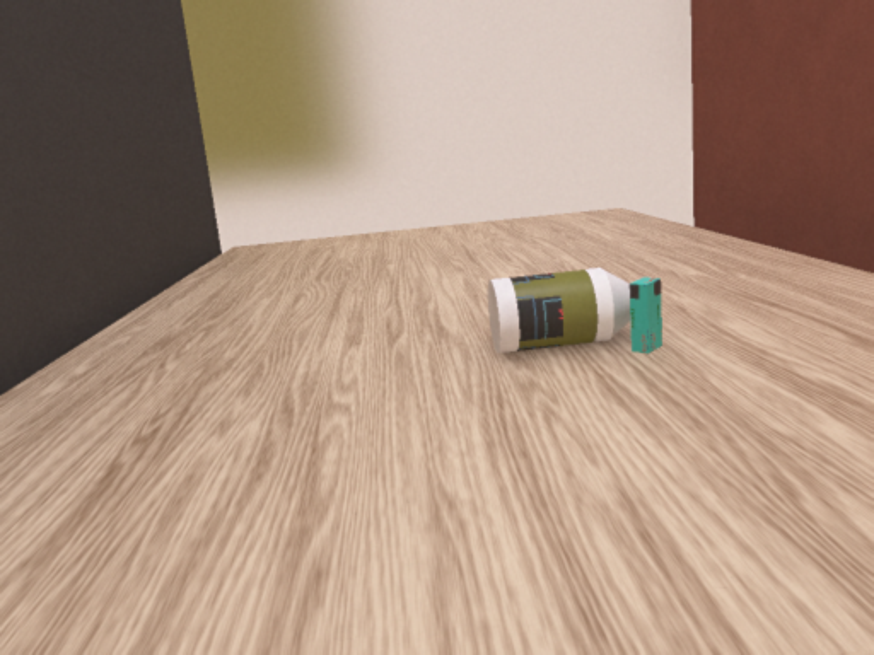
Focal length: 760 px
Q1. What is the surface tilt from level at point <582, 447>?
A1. Roughly 0°

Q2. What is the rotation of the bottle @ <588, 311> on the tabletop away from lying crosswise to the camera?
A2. Roughly 5°

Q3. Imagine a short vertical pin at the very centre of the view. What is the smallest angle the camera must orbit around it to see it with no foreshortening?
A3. Roughly 14°

